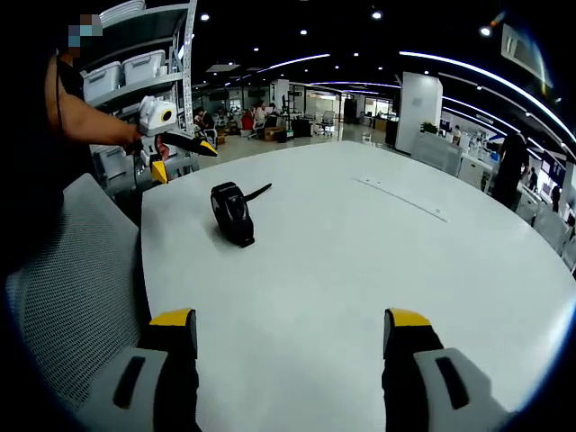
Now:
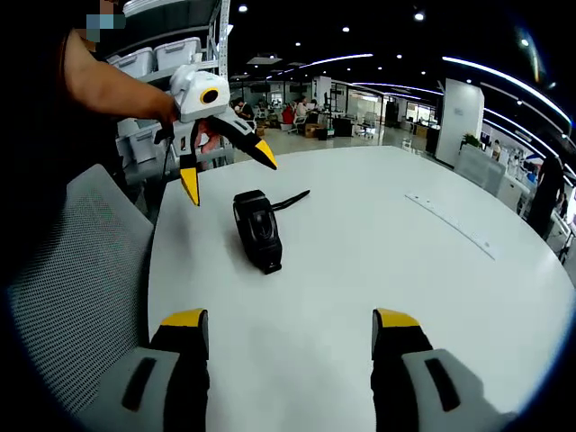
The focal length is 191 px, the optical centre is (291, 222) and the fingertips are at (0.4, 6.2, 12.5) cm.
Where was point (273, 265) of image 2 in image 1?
[247, 238]
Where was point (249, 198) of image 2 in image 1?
[224, 187]
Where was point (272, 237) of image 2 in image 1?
[244, 216]
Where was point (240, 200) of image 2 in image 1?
[217, 189]
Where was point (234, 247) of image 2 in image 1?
[213, 232]
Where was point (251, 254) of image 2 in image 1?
[228, 233]
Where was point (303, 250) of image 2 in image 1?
[274, 235]
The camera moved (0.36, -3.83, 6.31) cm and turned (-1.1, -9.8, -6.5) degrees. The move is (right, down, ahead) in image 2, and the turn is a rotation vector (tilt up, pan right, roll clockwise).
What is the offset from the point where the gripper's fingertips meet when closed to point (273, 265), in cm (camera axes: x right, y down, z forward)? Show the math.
Same point in image 1: (247, 238)
Lens distortion: small
With the camera's turn undone = (247, 238) rotated by (1.1, 9.8, 6.5) degrees = (279, 231)
Shift in y = 231 - 265 = -34 px
Pixels from centre = 231 - 222 = 9 px
Depth = (focal length * move down - pixels from centre * move ahead) / shift = (191 * (-3.83) - 9 * 6.31) / (-34) = (-731.53 - 56.79) / (-34) = -788.32 / (-34) = 23.2 cm
Right of the camera = (x - centre x) * depth / focal length = (273 - 291) * 23.2 / 191 = -2.2 cm
Down from the camera = (y - centre y) * depth / focal length = (265 - 222) * 23.2 / 191 = 5.2 cm
Offset = (right, down, depth) - fingertips = (-2.2, 5.2, 23.2) - (0.4, 6.2, 12.5) = (-2.6, -1.0, 10.7) cm
Is that point where the fingertips would close? no
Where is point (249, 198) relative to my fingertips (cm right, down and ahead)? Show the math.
Same point in image 1: (224, 187)
Lens distortion: too large to triangulate
Estimated depth ≈ 23.6 cm
Right of the camera = (x - centre x) * depth / focal length = (249 - 291) * 23.6 / 191 = -5.2 cm
Down from the camera = (y - centre y) * depth / focal length = (198 - 222) * 23.6 / 191 = -3.0 cm
Offset = (right, down, depth) - fingertips = (-5.2, -3.0, 23.6) - (0.4, 6.2, 12.5) = (-5.6, -9.2, 11.1) cm
Is that point where the fingertips would close? no
